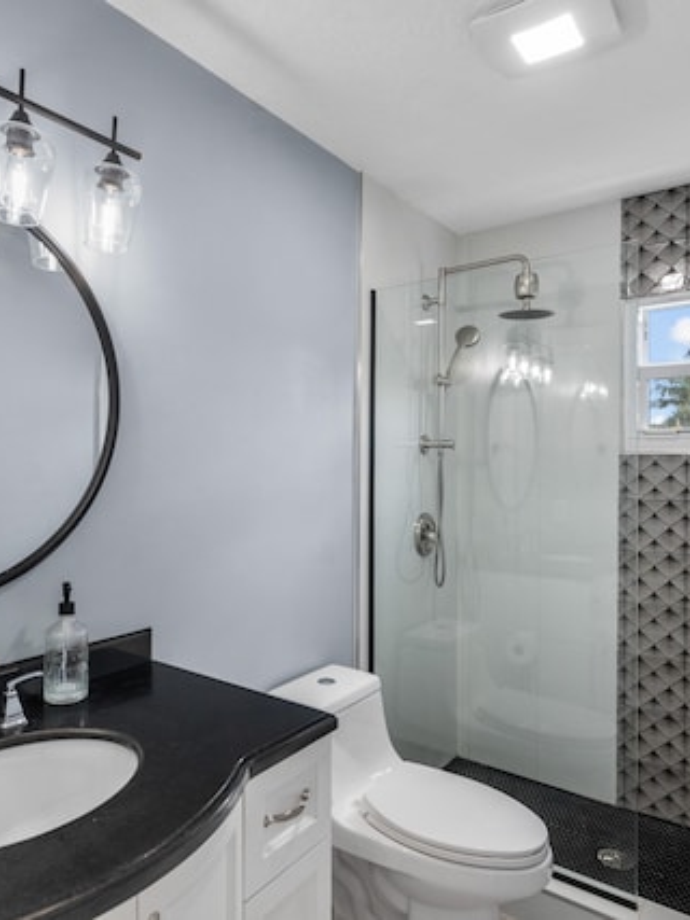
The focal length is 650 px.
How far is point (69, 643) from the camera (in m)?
1.355
